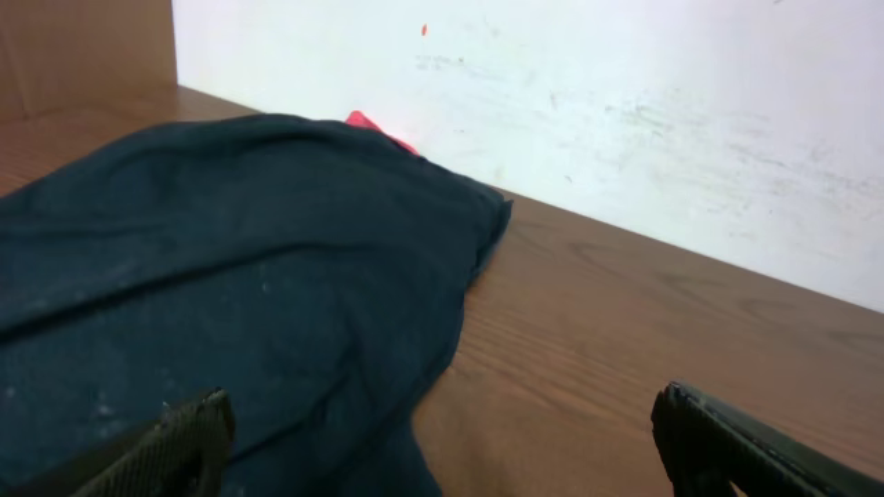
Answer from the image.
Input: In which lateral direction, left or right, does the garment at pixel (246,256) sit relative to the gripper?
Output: I'm going with left.
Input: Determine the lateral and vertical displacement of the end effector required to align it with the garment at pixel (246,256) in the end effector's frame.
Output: Move the gripper 112 millimeters to the left and 43 millimeters down.
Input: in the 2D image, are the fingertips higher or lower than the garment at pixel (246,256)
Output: In the 2D image, the fingertips appear lower than the garment at pixel (246,256).
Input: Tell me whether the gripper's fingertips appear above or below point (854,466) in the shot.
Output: The gripper's fingertips appear above point (854,466) in the shot.
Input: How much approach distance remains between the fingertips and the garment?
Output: Something like 155 millimeters.
